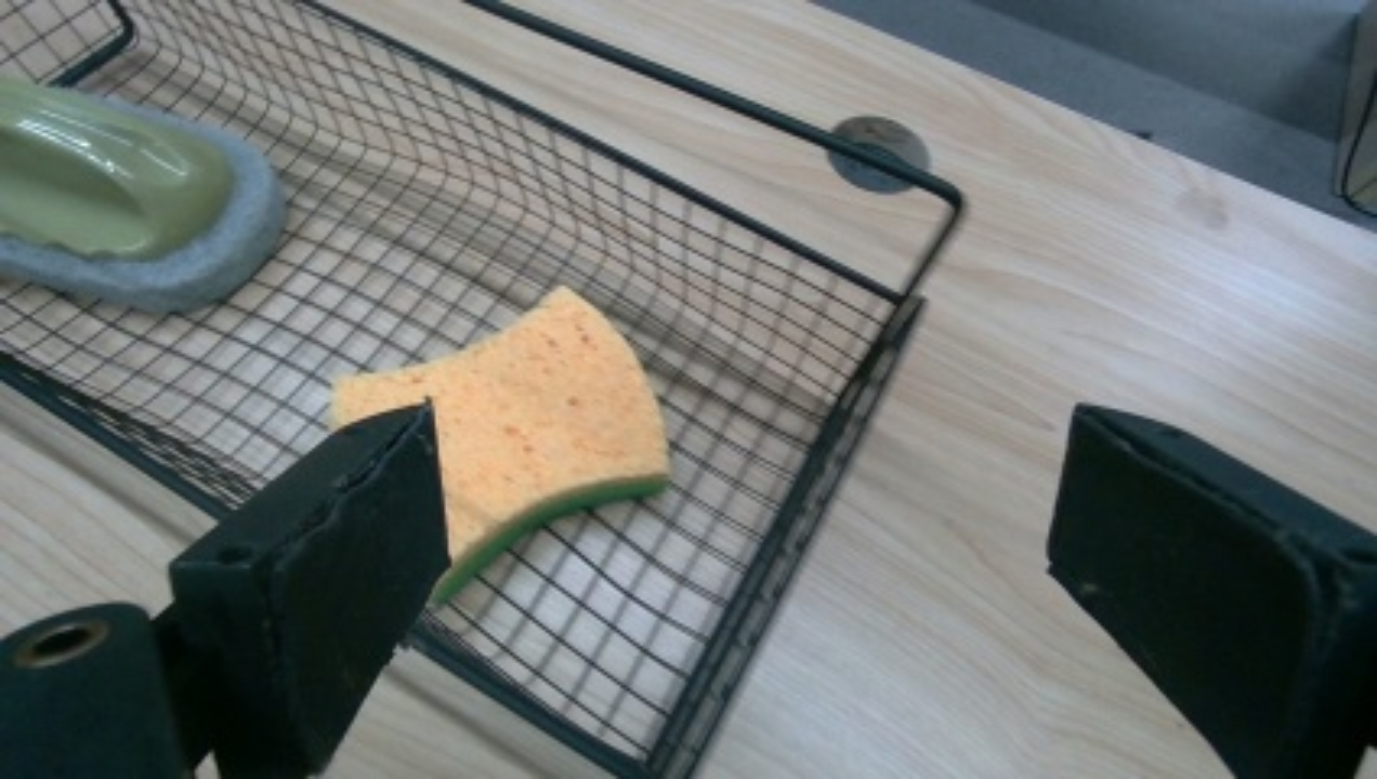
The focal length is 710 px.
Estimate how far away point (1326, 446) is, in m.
0.276
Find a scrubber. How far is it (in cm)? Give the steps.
Pixel: (141, 196)
Edge pixels: (107, 301), (152, 111)
Size in pixels = √((152 − 107)² + (301 − 111)²) = 195 px
Actual size ≈ 7.2 cm
Depth = focal length × actual size / size in pixels = 710 × 7.2 / 195 = 26.2 cm
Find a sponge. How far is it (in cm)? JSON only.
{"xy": [543, 397], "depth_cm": 23.1}
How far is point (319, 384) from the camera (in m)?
0.258
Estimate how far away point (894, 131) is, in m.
0.341
